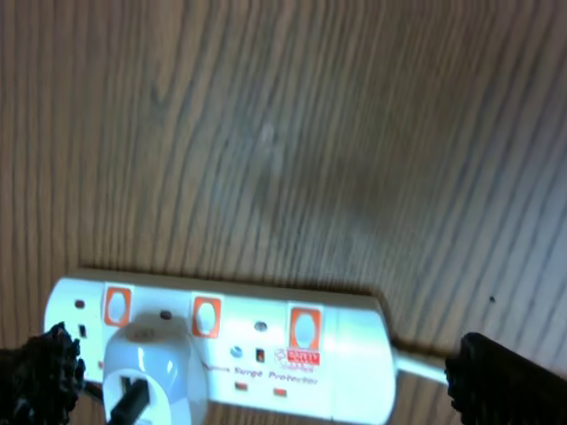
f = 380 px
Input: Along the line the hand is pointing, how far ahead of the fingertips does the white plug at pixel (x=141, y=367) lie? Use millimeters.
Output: 61 mm
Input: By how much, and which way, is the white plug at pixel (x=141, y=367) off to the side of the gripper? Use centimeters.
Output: left: 6.3 cm
